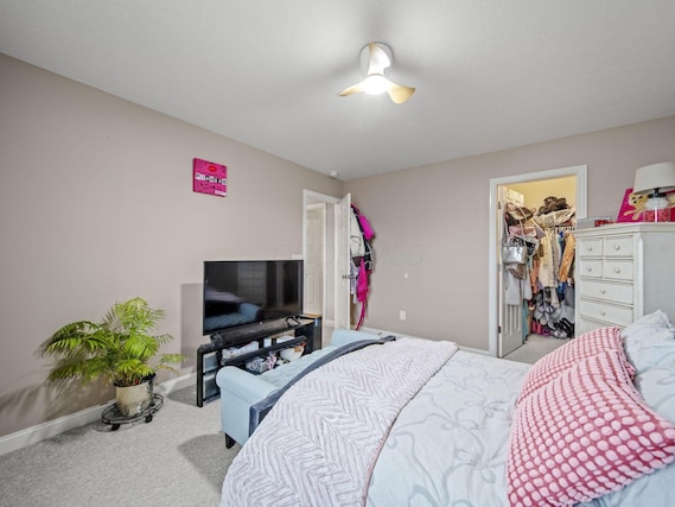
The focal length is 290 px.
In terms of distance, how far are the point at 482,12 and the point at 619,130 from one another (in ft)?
7.12

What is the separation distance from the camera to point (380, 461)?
0.92 metres

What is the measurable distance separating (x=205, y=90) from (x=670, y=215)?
3.64 metres

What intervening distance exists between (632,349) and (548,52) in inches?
65.2

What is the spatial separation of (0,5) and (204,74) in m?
0.91

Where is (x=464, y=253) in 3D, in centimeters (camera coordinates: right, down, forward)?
(154, 0, 342)

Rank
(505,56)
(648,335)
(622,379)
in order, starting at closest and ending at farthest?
(622,379)
(648,335)
(505,56)

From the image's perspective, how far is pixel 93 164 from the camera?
2167 mm

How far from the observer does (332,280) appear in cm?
445

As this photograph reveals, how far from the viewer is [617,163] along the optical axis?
2544 millimetres

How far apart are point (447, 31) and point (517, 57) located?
526 mm

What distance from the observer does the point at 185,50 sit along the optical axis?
175 centimetres

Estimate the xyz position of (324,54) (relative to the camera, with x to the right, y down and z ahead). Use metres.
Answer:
(-0.08, -1.20, 1.74)

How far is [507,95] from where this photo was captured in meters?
2.10

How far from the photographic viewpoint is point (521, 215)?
3738mm

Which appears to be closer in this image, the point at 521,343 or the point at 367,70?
the point at 367,70

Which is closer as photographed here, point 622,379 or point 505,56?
point 622,379

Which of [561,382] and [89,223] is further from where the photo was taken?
[89,223]

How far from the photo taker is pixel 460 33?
154 cm

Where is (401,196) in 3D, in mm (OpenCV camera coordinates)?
(897, -790, 3970)

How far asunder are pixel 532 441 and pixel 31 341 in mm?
2753

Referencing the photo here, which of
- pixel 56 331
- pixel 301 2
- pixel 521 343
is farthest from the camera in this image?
pixel 521 343

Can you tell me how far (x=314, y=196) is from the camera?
4053mm
